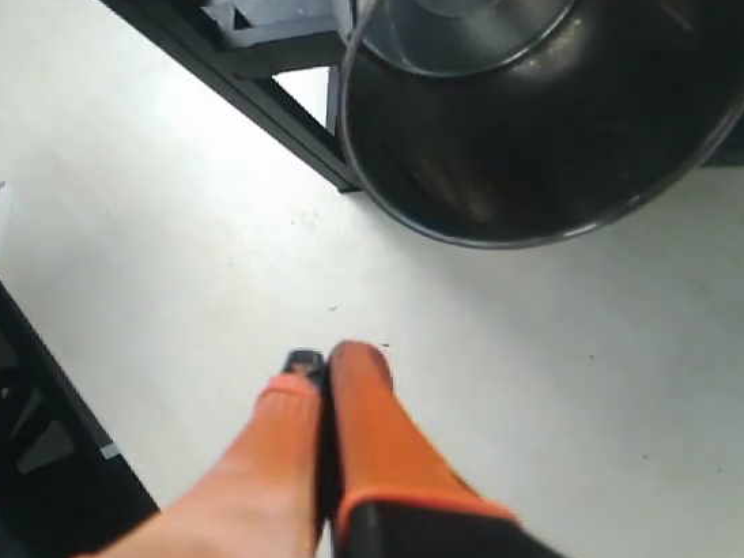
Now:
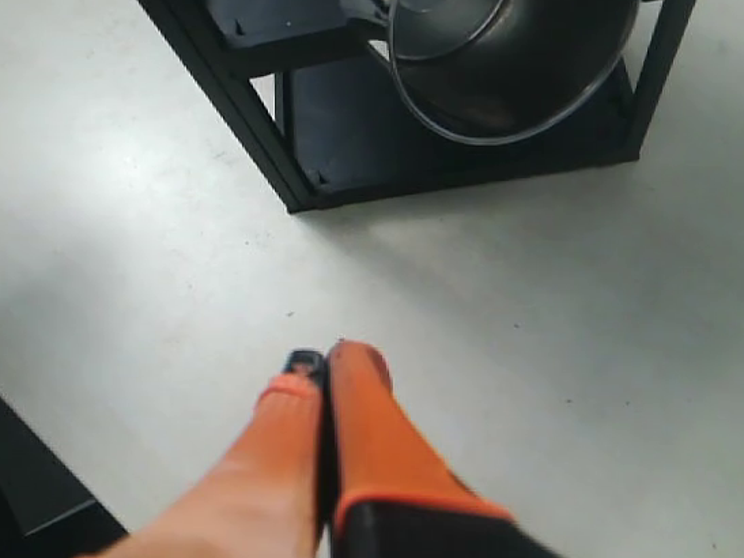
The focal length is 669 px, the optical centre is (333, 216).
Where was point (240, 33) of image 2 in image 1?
[240, 26]
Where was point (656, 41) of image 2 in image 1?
out of view
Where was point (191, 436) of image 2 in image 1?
[224, 425]
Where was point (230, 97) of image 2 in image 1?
[244, 95]
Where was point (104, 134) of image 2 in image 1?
[157, 85]
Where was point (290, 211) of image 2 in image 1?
[340, 191]
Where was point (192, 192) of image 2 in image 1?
[240, 158]
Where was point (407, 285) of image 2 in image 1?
[461, 289]
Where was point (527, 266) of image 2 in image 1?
[606, 282]
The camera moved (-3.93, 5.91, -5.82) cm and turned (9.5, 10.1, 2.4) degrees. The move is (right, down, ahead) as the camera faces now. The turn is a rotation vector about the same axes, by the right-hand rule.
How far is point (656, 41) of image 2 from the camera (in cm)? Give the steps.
In image 1: out of view, so can't triangulate
Depth by eye ≈ 33.2 cm
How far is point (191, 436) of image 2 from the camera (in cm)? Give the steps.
In image 1: (224, 425)
Lens distortion: small
Corrected for the turn = (224, 425) rotated by (-9.5, -10.1, -2.4) degrees = (98, 576)
Parallax in y = 576 - 436 = 140 px
Pixels from centre = 576 - 216 = 360 px
Depth = (focal length × move down - pixels from centre × move ahead) / parallax = (669 × 5.91 - 360 × (-5.82)) / 140 = (3953.79 - (-2095.2)) / 140 = 6048.99 / 140 = 43.2 cm
